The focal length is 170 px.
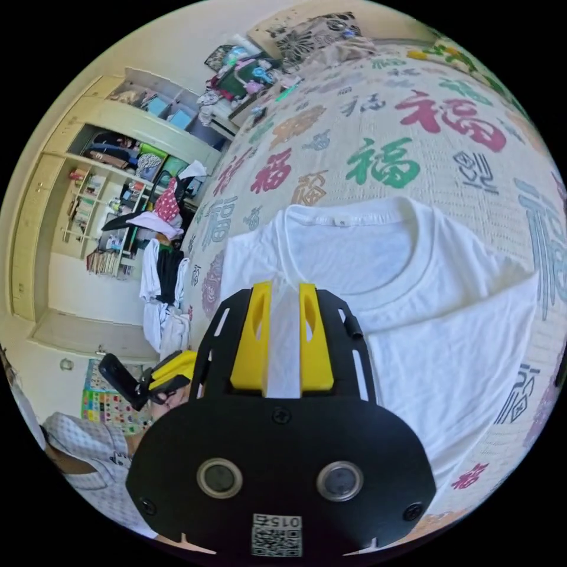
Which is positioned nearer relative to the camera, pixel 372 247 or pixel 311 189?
pixel 372 247

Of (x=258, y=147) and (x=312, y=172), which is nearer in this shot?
(x=312, y=172)

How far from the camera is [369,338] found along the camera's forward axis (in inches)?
5.84

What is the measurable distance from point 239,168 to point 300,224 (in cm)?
41.9

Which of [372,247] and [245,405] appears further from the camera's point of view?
[372,247]

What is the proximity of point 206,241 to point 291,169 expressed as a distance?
32.7 centimetres

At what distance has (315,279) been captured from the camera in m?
0.201

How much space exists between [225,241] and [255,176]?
18.6cm

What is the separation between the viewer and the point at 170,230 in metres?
0.968

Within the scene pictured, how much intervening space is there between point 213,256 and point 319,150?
344 millimetres

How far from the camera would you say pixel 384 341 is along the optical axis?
13.8 centimetres

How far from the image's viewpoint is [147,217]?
84.0 centimetres

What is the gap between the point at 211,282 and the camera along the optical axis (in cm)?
38.4

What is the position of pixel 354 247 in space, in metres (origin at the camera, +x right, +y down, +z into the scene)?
(0.078, -0.047, 0.175)

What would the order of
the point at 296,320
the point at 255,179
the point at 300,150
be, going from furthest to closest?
the point at 255,179, the point at 300,150, the point at 296,320

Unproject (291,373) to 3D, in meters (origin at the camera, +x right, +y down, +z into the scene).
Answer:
(0.009, 0.106, 0.196)

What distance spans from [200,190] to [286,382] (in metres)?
2.536

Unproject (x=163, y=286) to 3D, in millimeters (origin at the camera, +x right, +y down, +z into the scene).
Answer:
(-417, -11, 486)

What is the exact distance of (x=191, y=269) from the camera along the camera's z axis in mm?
507

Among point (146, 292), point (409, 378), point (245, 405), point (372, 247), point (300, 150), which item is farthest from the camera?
point (146, 292)

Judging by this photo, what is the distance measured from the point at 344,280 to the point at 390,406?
141 millimetres

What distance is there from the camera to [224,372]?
0.063m

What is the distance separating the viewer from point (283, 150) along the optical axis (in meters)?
0.321
